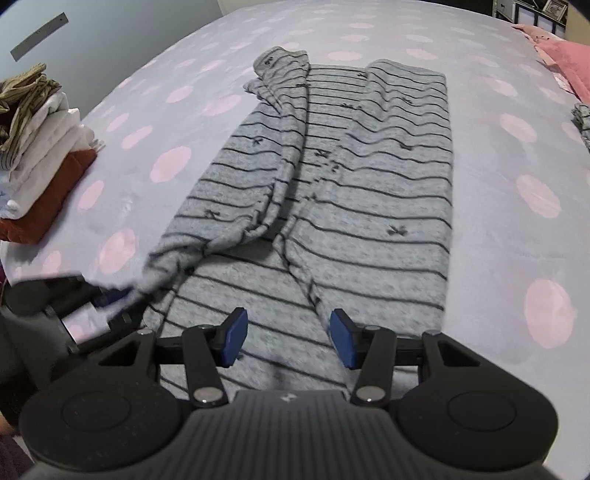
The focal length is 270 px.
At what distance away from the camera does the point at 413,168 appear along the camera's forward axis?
0.272 metres

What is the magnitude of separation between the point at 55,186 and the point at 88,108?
4.875 ft

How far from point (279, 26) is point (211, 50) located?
0.795 feet

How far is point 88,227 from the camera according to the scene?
1.167 feet

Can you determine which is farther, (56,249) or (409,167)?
(56,249)

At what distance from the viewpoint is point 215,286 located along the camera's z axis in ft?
0.819

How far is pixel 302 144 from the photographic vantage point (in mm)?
322

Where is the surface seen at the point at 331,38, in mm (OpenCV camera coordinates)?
(107, -533, 548)

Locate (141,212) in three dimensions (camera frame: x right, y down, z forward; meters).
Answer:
(-0.200, -0.049, 0.335)

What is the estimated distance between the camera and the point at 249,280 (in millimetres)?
246

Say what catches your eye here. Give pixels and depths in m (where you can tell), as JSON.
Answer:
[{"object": "grey striped garment", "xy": [332, 192], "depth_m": 0.273}, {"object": "bed", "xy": [497, 229], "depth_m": 0.222}, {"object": "pink pillow", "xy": [564, 59]}]

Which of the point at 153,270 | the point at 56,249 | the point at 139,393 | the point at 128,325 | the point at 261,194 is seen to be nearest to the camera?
the point at 139,393

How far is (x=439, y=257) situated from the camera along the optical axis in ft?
0.677

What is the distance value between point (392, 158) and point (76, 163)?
581 mm

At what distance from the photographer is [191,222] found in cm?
27.7

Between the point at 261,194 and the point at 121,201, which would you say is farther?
the point at 121,201

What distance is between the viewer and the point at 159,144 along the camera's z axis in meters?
0.413

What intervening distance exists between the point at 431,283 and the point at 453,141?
0.214m
